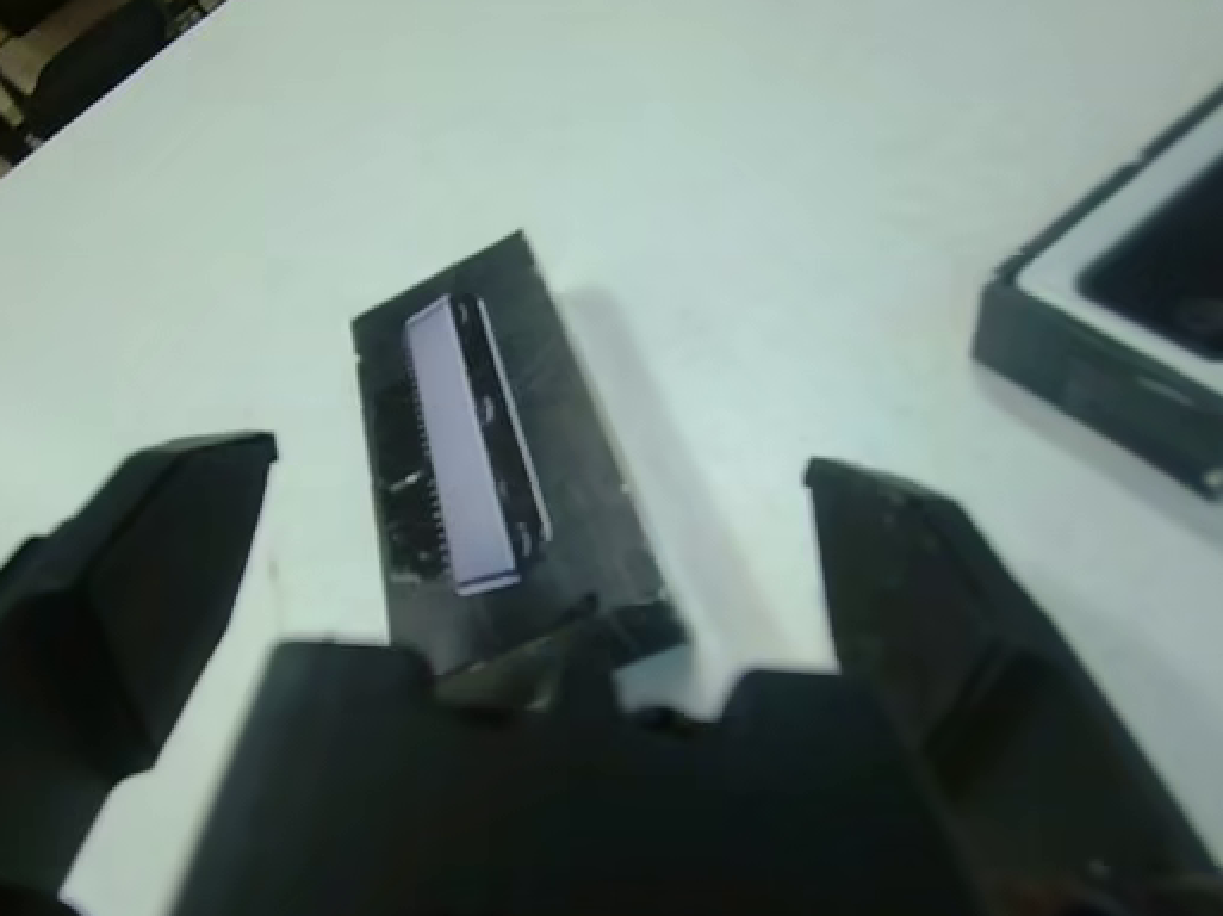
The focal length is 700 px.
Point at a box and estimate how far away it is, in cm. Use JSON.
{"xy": [513, 545], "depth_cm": 13.3}
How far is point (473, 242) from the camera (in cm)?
23.6
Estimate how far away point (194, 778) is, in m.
0.17
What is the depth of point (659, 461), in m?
0.17
